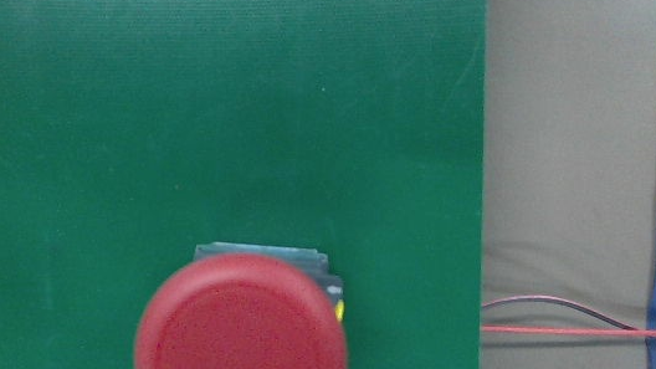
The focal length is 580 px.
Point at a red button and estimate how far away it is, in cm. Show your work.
Pixel: (241, 352)
Edges: (134, 357), (346, 357)
Size in the image = 346 - 134 = 212 px
Actual size: about 5.1 cm
Depth = focal length * actual size / size in the image = 580 * 5.1 / 212 = 14.0 cm
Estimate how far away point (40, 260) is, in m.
0.173
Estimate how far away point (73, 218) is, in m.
0.172
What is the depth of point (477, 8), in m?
0.163
